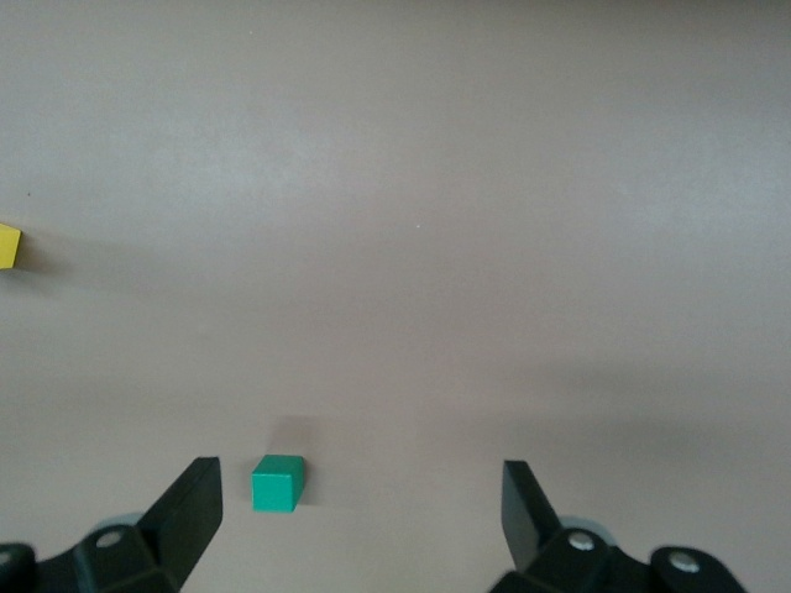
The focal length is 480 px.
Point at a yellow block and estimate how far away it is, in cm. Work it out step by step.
Location: (9, 235)
Edges: (10, 227), (10, 267)
Size in the image = 267 − 227 = 40 px
Real size ≈ 4.8 cm
Distance from the camera = focal length × real size / size in the image = 480 × 4.8 / 40 = 57.6 cm
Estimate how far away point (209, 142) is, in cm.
55.8
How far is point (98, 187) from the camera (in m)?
0.571
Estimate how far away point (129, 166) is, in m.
0.566
